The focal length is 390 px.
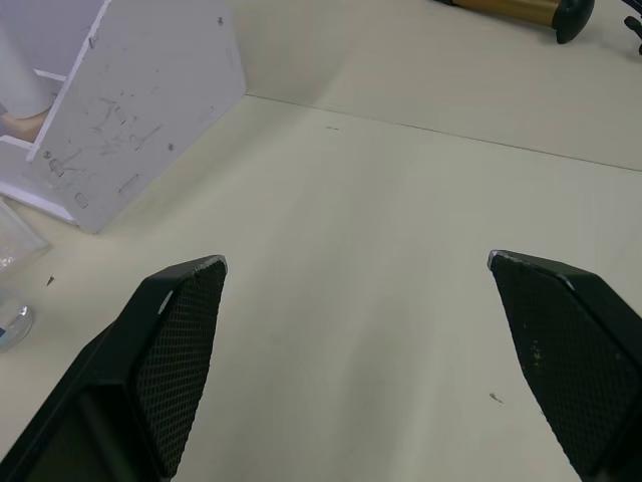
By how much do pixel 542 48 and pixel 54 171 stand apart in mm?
397

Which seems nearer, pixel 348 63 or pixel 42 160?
pixel 42 160

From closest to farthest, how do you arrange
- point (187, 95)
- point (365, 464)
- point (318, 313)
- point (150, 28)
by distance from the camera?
point (365, 464), point (318, 313), point (150, 28), point (187, 95)

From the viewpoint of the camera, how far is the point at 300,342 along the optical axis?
19.9 centimetres

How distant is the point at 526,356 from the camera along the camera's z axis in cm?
8.5

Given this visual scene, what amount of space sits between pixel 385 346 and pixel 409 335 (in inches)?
0.53

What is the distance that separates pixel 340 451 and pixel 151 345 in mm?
132

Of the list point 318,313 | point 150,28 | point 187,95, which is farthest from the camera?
point 187,95

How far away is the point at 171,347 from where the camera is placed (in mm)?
68

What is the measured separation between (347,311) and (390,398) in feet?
0.16

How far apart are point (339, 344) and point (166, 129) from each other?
8.02 inches

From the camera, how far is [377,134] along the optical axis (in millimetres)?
301

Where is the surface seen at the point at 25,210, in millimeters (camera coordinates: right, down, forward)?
(-213, -20, 280)

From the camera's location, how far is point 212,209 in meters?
0.27

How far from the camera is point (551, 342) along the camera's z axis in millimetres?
76

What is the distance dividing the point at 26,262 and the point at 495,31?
1.419 feet

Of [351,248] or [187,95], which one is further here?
[187,95]

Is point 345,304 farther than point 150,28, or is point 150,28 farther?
point 150,28

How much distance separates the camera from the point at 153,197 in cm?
28.1

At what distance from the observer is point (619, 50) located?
33.7cm

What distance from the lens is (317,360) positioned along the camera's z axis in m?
0.19

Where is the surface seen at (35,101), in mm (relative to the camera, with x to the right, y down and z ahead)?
(-159, -76, 216)

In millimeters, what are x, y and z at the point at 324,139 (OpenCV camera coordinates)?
(2, -76, 304)
